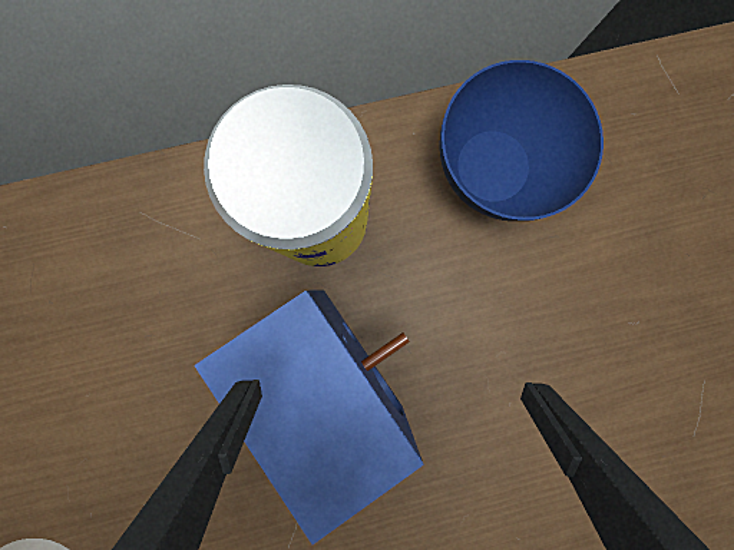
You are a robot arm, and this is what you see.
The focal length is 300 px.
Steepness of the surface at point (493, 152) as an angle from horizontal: 0 deg
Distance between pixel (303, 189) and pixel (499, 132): 19.3 centimetres
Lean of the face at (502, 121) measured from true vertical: 43 deg
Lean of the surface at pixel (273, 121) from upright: 90 deg
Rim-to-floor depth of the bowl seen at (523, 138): 4.4 centimetres
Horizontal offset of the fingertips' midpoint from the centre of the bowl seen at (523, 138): 16.5 centimetres
